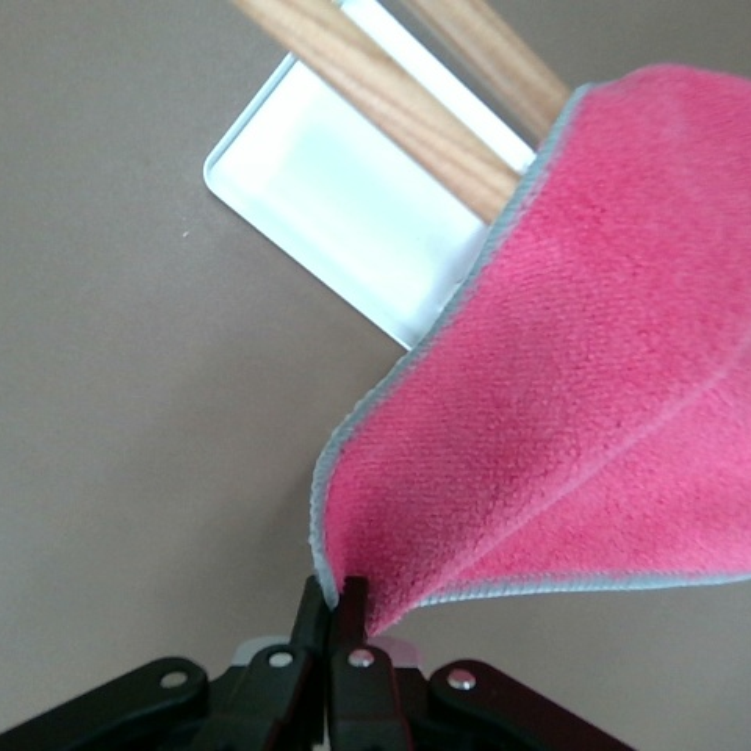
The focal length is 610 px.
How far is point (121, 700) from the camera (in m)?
0.103
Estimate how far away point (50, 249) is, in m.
0.249
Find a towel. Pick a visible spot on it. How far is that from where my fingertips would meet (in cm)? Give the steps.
Where the fingertips would meet: at (336, 611), depth ≈ 16.4 cm
Towel: at (621, 413), depth ≈ 15.4 cm
Ahead = object depth − fingertip depth = 15.4 − 16.4 = -1.0 cm
Right of the fingertips ≈ 7.3 cm
Down from the fingertips ≈ -5.4 cm
Straight-line distance = √(ahead² + right² + down²) = √((-1.0)² + 7.3² + (-5.4)²) = 9.1 cm
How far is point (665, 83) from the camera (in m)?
0.184
